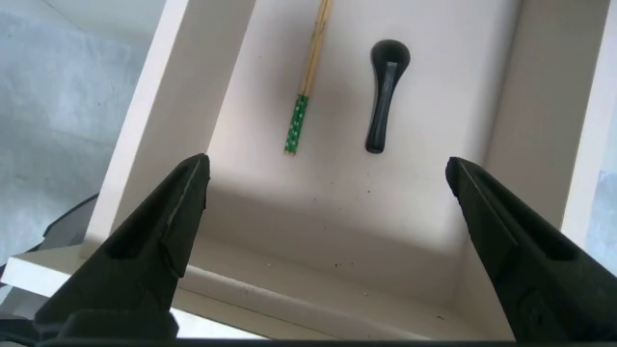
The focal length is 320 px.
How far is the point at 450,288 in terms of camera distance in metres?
0.357

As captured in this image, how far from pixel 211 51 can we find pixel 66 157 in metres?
0.737

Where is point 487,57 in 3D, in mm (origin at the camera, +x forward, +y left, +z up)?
(387, -224, 146)

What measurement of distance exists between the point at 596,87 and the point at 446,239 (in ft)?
0.655

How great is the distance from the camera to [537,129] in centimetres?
28.9

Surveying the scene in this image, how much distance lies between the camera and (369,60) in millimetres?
392

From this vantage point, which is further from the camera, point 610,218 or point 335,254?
point 610,218

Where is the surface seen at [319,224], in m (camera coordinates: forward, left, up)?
(0.372, -0.016, -0.058)

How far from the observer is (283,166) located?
1.253ft

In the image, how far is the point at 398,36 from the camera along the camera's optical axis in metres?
0.389

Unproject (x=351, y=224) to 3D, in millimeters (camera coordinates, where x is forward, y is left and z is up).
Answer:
(371, -53, -58)

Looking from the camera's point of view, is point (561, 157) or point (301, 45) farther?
point (301, 45)

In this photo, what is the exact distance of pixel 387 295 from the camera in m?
0.341

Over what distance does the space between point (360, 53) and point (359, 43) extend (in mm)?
12

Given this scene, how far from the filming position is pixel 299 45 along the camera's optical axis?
393 mm

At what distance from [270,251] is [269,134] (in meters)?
0.139

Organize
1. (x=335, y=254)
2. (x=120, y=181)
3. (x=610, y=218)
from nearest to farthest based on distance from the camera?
(x=120, y=181) < (x=335, y=254) < (x=610, y=218)

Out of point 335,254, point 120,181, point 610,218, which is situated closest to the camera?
point 120,181

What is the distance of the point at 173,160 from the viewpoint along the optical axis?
29.8 cm

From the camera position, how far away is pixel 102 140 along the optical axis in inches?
32.28

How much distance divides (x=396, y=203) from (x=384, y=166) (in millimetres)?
47

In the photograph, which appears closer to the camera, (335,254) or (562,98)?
(562,98)

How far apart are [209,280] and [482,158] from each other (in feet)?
1.080
